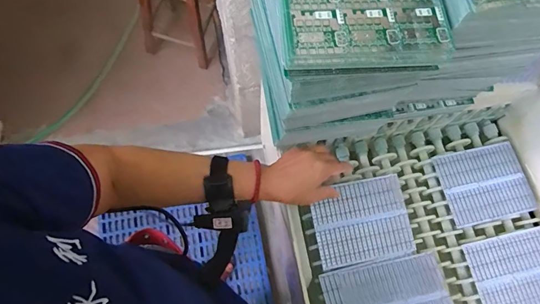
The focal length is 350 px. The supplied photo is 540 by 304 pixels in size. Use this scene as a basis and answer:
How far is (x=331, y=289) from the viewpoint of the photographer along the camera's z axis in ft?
1.65

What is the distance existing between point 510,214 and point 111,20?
6.797 ft

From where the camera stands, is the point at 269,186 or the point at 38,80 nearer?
the point at 269,186

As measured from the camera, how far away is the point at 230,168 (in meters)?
0.47

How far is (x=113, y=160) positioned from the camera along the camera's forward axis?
41.7 centimetres

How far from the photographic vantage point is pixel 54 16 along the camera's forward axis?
6.076 ft

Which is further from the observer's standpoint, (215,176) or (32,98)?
(32,98)

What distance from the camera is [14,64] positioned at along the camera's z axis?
1.86 meters

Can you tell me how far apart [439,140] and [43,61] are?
79.04 inches

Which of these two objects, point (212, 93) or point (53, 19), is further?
point (53, 19)

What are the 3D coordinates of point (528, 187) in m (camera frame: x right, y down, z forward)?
(0.427, 0.059, 0.562)

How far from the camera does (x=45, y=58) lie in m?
1.90

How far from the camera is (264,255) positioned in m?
1.38

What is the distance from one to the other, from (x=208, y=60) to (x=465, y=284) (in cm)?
137.5

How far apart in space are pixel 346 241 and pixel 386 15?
33.6 cm

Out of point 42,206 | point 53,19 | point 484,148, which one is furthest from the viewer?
point 53,19

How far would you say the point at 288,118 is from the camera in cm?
39.6

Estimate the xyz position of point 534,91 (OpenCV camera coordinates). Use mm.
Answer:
(410, -94, 528)

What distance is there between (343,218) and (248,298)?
87.8 cm

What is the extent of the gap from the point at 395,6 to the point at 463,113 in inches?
13.69

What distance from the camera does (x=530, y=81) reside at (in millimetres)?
519

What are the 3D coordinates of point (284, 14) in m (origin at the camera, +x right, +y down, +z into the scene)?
(0.013, -0.118, 0.306)

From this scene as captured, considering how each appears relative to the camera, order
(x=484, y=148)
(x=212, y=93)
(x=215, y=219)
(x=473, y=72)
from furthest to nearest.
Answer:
(x=212, y=93), (x=484, y=148), (x=215, y=219), (x=473, y=72)
